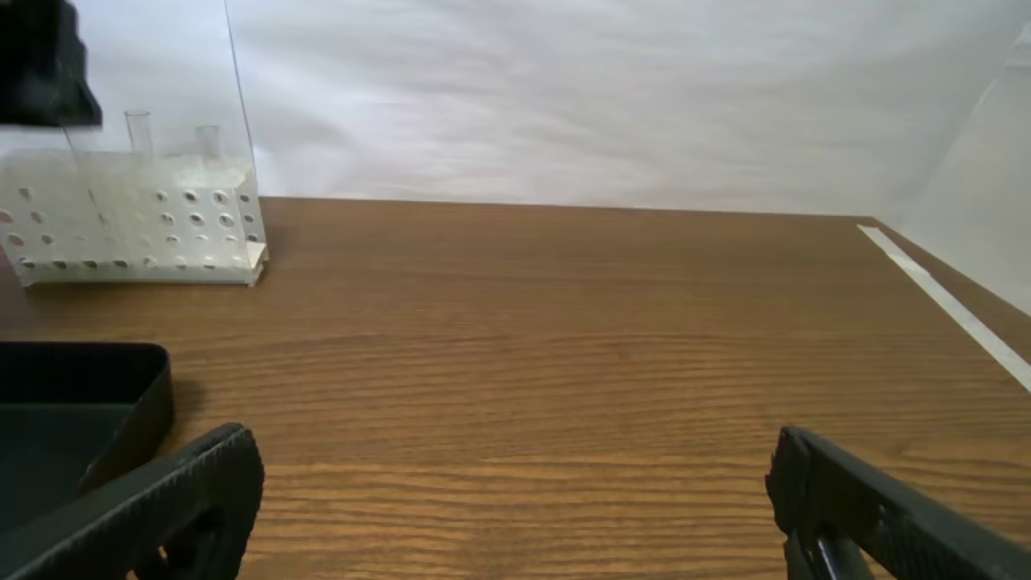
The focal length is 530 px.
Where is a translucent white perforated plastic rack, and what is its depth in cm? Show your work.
Pixel: (137, 216)
Opposite edges: (133, 152), (133, 281)
Size in the image = 281 - 152 = 129 px
Real size ≈ 10.4 cm
Distance = focal length · real size / size in the image = 530 · 10.4 / 129 = 42.7 cm
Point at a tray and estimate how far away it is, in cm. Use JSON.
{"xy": [84, 389], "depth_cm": 30.9}
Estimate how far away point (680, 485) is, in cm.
30.3
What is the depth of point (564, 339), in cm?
41.5
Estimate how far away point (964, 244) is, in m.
0.638
